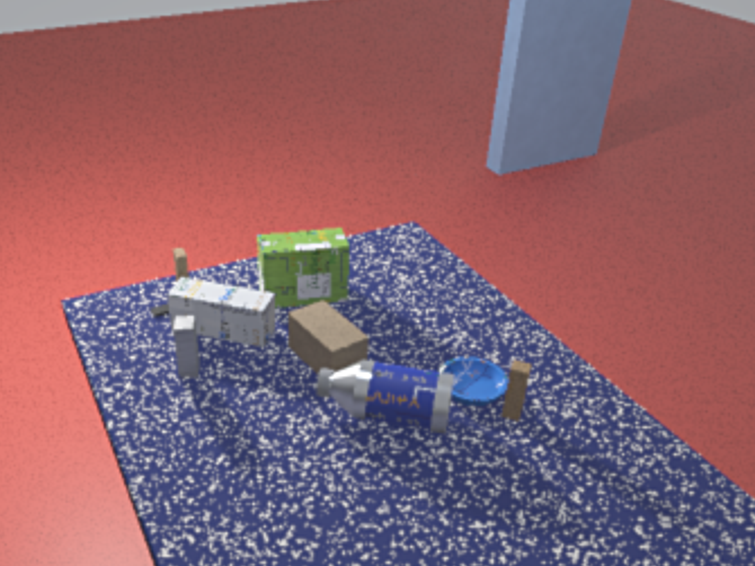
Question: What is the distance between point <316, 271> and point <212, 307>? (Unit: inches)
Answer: 5.7 inches.

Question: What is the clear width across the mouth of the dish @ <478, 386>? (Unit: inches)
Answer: 2.7 inches.

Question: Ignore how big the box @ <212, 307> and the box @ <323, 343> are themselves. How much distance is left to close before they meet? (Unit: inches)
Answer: 1.1 inches.

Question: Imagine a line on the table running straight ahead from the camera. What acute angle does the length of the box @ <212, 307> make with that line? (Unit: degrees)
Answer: 79 deg.

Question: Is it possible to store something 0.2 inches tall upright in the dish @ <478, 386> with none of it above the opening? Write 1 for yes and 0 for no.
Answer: 1

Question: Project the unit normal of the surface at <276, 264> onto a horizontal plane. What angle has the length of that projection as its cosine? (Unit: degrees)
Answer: 1 deg.

